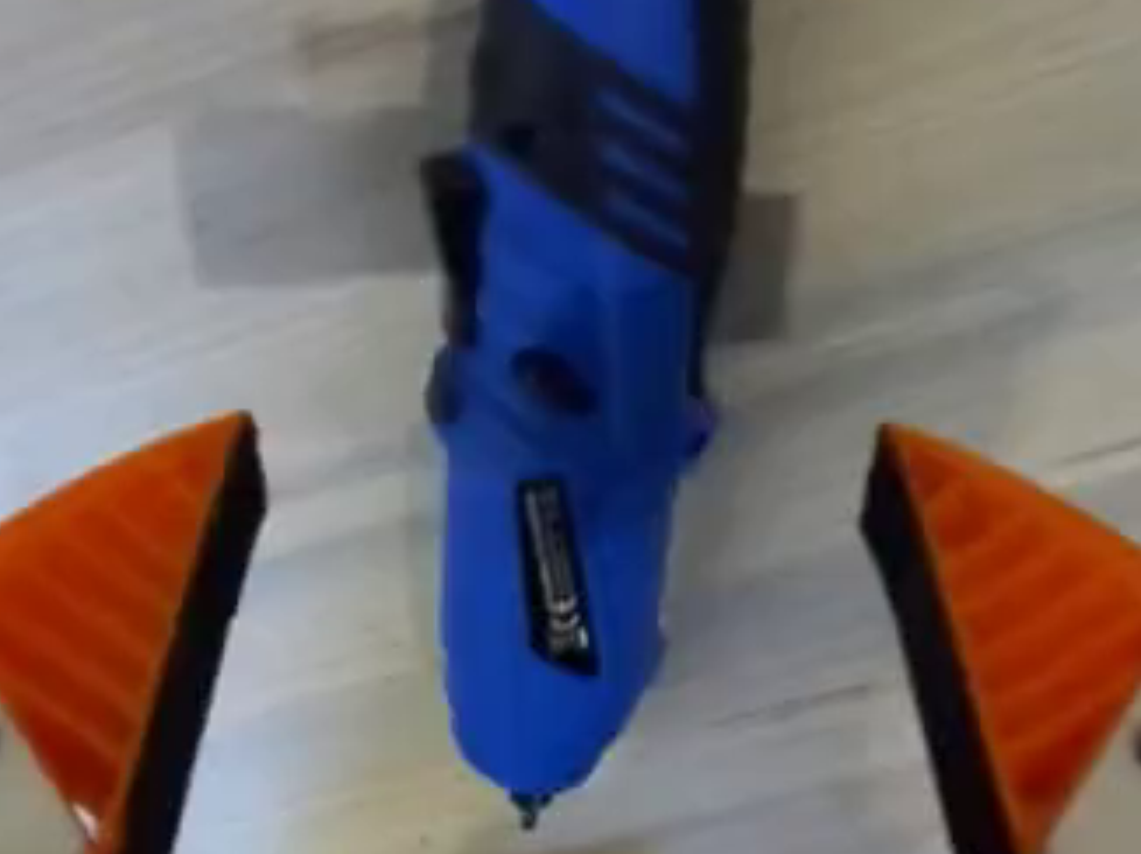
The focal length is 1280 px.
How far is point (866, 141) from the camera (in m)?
0.247
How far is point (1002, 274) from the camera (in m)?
0.264
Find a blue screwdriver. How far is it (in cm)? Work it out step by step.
Pixel: (575, 334)
Edges: (444, 307), (702, 330)
Span in the image = sqrt((702 - 444)**2 + (330 - 307)**2) = 259 px
Real span ~ 4.7 cm
Distance from the camera = focal length * real span / span in the image = 1280 * 4.7 / 259 = 23.2 cm
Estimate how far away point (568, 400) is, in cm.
22.9
